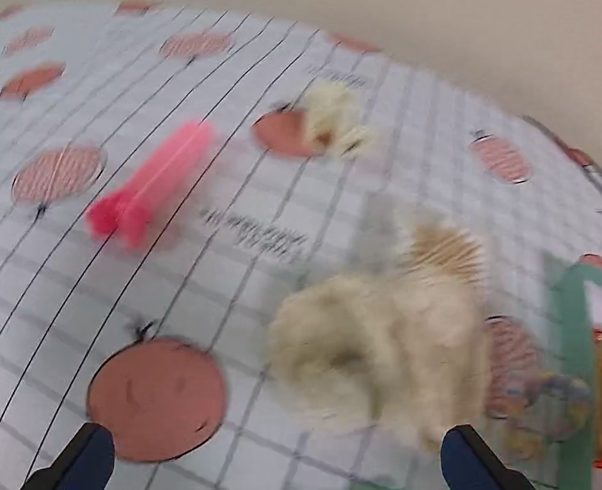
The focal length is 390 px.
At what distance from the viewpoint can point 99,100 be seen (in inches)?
11.83

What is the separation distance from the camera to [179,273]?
0.210 m

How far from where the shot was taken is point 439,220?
23.1 centimetres

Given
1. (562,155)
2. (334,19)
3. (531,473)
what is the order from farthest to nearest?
(334,19), (562,155), (531,473)

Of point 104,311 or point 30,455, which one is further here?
point 104,311

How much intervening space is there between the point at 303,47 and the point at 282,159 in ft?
0.652

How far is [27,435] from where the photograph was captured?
0.141m

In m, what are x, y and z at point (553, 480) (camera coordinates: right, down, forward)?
(0.158, 0.132, 0.169)

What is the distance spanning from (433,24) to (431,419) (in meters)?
0.454

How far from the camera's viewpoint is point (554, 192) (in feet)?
1.090

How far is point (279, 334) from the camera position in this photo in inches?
6.99

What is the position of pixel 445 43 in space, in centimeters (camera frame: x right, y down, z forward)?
(18.2, -26.0, 42.6)

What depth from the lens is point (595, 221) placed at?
0.327 m

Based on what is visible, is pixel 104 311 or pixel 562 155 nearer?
pixel 104 311

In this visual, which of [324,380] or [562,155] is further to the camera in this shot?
[562,155]

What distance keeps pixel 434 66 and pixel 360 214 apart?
0.319 metres

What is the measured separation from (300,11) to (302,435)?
49.0 cm

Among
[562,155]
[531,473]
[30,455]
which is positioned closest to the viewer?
[30,455]

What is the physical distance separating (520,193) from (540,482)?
0.240 m

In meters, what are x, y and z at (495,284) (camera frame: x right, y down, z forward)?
(0.134, 0.022, 0.246)

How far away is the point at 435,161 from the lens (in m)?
0.312

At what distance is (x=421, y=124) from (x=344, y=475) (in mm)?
300

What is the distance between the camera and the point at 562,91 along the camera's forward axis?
0.399 meters
